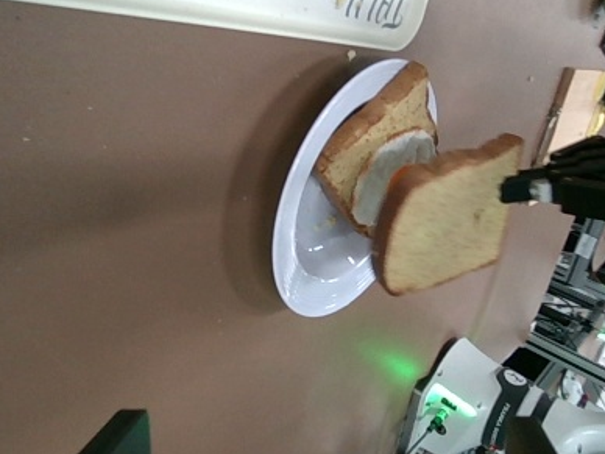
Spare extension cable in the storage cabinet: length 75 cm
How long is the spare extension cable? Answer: The spare extension cable is 75 cm long.
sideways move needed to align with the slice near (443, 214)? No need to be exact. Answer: 0.07 meters to the right
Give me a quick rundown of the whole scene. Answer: A white plate with bread and a round whitish piece sits on a brown table, while a black gripper at the right holds another slice of bread at the plate's edge. Part of a white tray with lettering shows at the top. A white robot arm with a green light is at the bottom right, with metal framing and cables behind it.
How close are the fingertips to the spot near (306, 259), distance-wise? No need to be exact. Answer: approx. 0.31 meters
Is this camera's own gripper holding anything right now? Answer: No, nothing visible
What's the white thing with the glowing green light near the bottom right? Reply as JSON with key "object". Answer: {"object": "robot arm"}
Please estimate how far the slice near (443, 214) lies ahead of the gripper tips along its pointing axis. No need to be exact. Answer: approx. 0.33 meters
